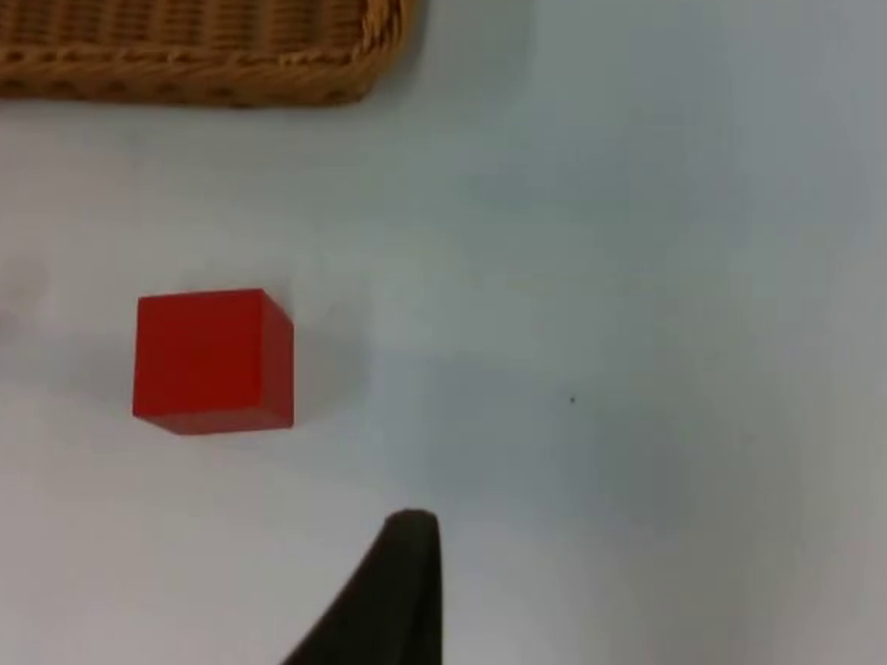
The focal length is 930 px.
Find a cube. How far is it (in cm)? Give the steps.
Position in the image: (215, 360)
Opposite edges: (135, 361), (293, 361)
Span in pixels = 293 - 135 = 158 px
Real span ~ 6.4 cm
Depth = focal length * real span / span in pixels = 930 * 6.4 / 158 = 37.7 cm
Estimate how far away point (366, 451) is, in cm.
39.6
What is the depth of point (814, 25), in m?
0.451
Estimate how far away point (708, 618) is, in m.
0.368
